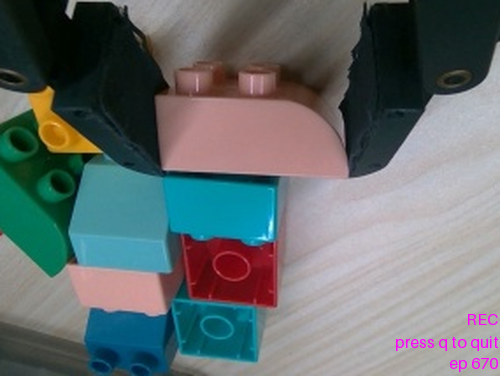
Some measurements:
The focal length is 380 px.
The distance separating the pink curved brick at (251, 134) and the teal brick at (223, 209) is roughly 2.2 centimetres.
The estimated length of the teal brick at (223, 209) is 2.8 centimetres.
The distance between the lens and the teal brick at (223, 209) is 9.5 centimetres.
